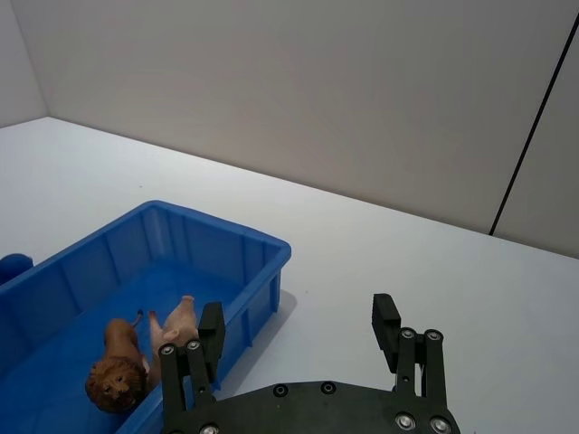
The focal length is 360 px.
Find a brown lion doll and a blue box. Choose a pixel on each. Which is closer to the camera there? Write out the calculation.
Brown lion doll: at (115, 386), depth ≈ 21.7 cm
Blue box: at (164, 252), depth ≈ 41.0 cm
Depths: 21.7 < 41.0
Answer: brown lion doll
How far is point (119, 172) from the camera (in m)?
0.599
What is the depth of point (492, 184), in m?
0.444
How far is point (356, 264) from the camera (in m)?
0.422
